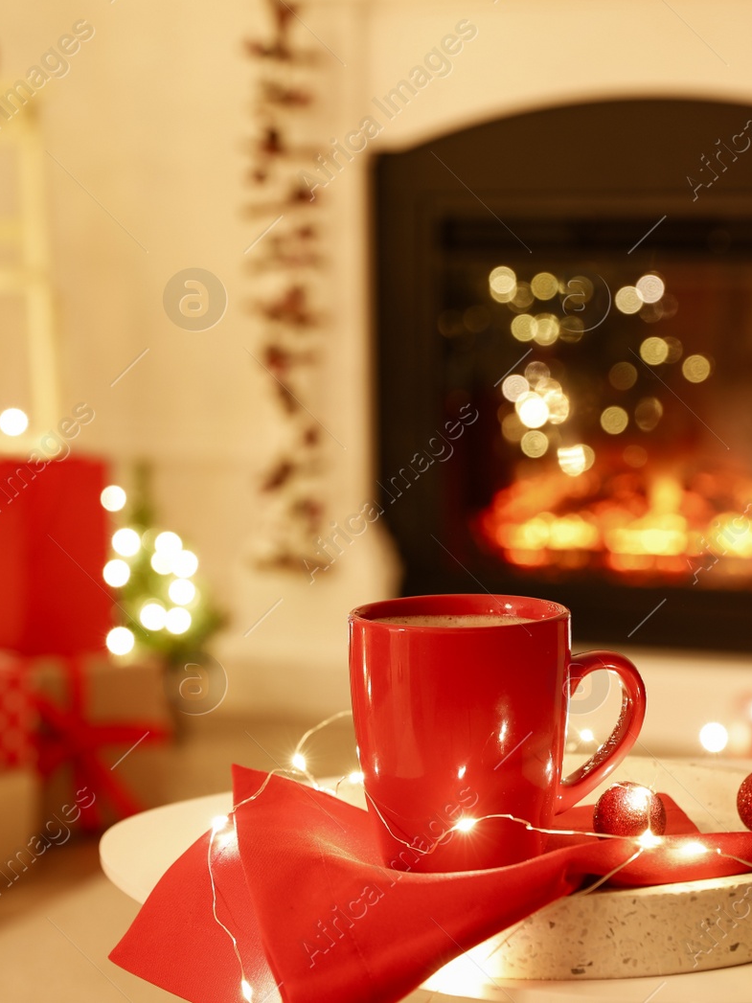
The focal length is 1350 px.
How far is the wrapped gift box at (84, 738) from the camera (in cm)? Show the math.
Opposite edges: (93, 656), (93, 831)
Physical span ≈ 28.2 cm
Span in pixels = 831 - 656 = 175 px
Distance = focal length · physical span / span in pixels = 1350 · 28.2 / 175 = 217.5 cm
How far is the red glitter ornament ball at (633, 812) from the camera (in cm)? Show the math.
Opposite edges: (593, 811), (666, 811)
Physical span ≈ 3.2 cm
Span in pixels = 666 - 593 = 73 px
Distance = focal length · physical span / span in pixels = 1350 · 3.2 / 73 = 59.2 cm
